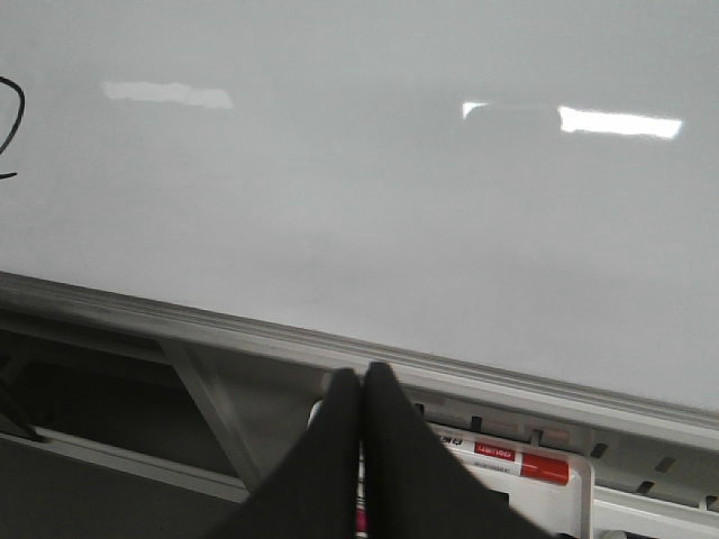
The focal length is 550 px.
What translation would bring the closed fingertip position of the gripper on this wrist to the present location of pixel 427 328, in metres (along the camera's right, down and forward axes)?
(0.031, 0.003, 0.154)

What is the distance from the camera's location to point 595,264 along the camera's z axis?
24.0 centimetres

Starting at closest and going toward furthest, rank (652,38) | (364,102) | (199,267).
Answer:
(652,38) → (364,102) → (199,267)

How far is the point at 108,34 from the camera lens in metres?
0.271

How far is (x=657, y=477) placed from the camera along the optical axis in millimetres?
374

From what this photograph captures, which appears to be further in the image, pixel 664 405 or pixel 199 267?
pixel 199 267

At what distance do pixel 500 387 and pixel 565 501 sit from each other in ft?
0.551

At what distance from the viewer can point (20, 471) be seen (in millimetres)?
1138

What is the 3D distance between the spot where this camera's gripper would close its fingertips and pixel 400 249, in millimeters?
150

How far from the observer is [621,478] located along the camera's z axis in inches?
15.29

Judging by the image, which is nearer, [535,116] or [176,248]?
[535,116]

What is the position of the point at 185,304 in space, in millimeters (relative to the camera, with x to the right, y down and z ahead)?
(-99, 26, 306)

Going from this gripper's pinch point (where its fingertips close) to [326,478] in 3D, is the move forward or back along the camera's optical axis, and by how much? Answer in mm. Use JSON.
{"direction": "back", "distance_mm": 43}

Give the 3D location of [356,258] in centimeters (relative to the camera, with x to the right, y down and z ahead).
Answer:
(-0.4, 0.0, 27.0)

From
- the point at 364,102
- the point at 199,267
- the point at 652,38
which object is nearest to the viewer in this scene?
the point at 652,38

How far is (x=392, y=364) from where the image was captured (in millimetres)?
281

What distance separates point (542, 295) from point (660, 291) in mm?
47

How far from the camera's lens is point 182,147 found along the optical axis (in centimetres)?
27.8

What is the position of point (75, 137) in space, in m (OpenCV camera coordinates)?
(-0.153, -0.064, 0.294)

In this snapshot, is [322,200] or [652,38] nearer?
[652,38]

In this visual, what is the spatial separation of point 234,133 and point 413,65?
0.093 meters

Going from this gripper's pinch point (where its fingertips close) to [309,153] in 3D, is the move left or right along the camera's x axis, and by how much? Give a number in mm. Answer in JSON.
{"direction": "left", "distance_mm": 27}

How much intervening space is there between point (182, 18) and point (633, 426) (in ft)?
0.914

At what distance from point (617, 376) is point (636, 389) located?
10mm

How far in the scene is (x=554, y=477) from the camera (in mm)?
380

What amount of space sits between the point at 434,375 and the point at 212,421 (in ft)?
0.928

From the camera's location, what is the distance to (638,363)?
0.248 metres
